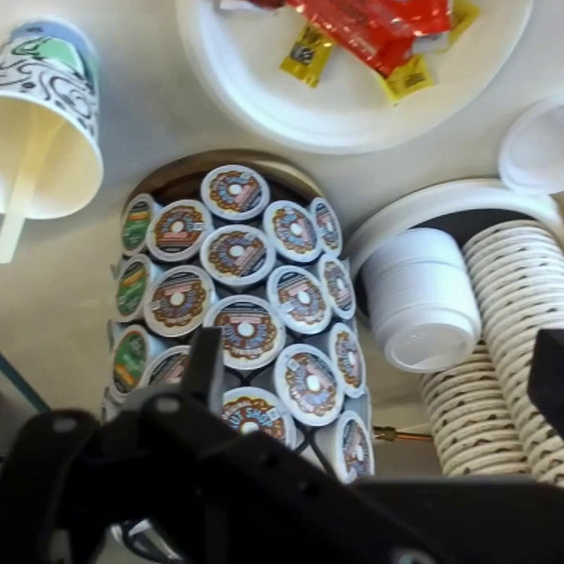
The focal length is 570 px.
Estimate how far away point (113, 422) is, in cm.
11.8
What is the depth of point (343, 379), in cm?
37.4
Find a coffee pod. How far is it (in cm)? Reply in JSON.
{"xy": [235, 194], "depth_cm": 42.5}
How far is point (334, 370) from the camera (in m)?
0.368
